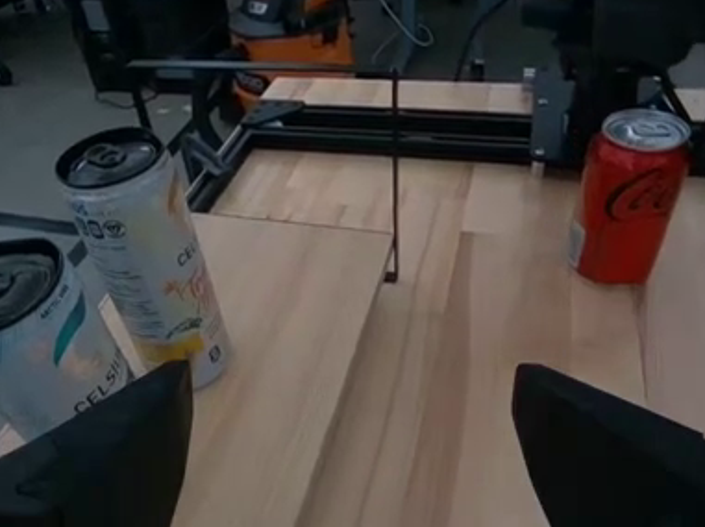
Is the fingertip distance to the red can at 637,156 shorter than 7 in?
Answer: Nope.
